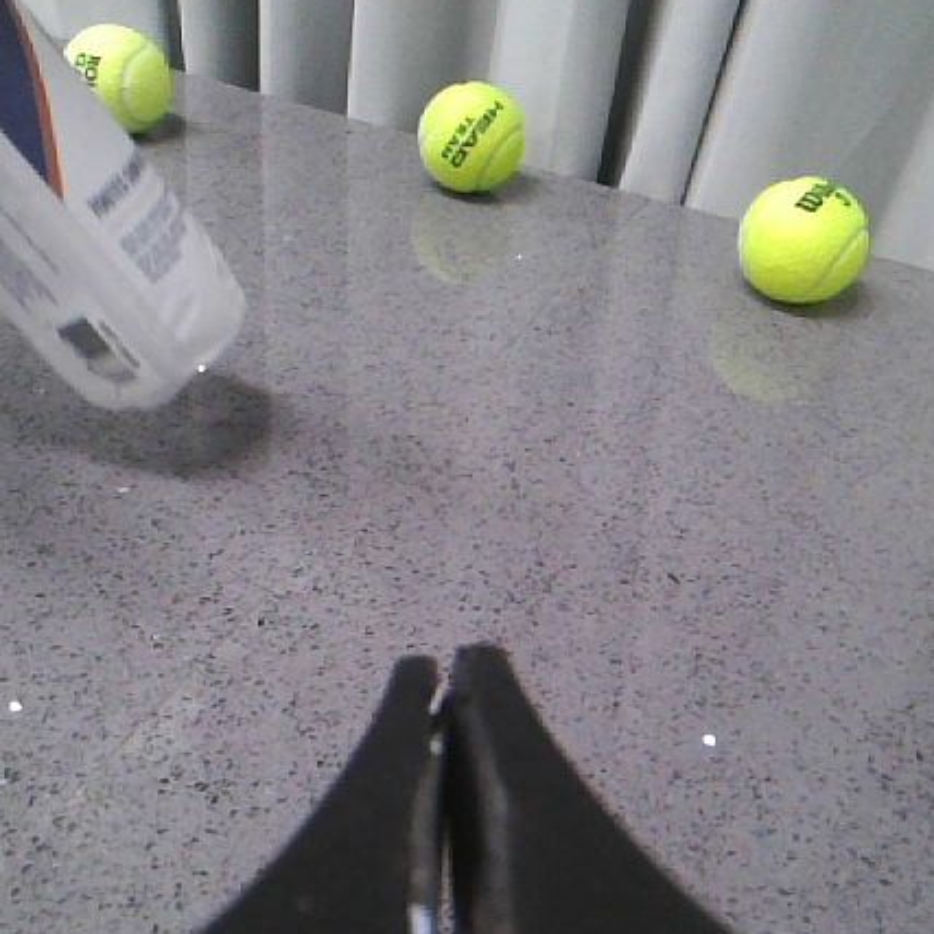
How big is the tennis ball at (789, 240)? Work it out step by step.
Actual size: about 6.7 cm
Opposite edges: (738, 240), (869, 240)
Size in pixels = 869 - 738 = 131 px
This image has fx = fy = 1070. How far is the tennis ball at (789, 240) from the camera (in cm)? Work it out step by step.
Depth = focal length * actual size / size in pixels = 1070 * 6.7 / 131 = 54.7 cm
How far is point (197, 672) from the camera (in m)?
0.342
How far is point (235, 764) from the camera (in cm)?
31.6
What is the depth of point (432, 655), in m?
0.358
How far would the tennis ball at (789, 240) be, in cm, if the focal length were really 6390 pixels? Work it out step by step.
Depth = focal length * actual size / size in pixels = 6390 * 6.7 / 131 = 326.8 cm
